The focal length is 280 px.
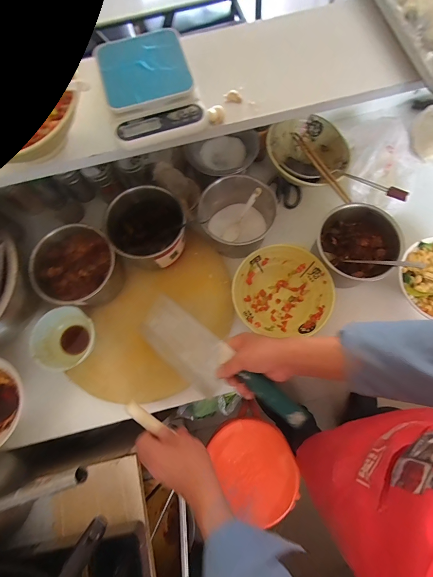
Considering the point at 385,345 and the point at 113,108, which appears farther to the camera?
the point at 113,108

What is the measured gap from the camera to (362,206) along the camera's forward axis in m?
0.534

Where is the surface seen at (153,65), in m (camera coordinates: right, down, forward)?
(-0.094, -0.331, 0.409)

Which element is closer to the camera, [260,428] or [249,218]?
[249,218]

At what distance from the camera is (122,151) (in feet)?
1.351

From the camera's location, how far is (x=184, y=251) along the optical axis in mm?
591

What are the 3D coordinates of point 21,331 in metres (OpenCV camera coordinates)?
(-0.382, 0.083, 0.539)

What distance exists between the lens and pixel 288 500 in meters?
0.772

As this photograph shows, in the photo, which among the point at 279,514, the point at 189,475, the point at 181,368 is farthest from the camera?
the point at 279,514

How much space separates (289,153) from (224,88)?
0.746 feet

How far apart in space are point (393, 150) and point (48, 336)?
85.5cm

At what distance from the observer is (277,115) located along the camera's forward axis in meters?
0.421

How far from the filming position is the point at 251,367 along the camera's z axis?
0.418m

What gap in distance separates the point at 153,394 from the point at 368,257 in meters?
0.503

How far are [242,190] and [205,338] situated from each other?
1.054 feet

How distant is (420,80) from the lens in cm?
40.8

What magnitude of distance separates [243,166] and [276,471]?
808 mm

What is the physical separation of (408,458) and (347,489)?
0.148 metres

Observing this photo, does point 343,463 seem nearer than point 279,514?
Yes

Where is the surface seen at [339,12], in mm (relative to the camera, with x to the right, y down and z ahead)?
(199, -444, 443)

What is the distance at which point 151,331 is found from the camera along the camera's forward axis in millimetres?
536

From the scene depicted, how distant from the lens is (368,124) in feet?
2.043

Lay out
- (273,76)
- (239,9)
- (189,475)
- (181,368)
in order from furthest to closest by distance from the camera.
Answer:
1. (239,9)
2. (273,76)
3. (181,368)
4. (189,475)
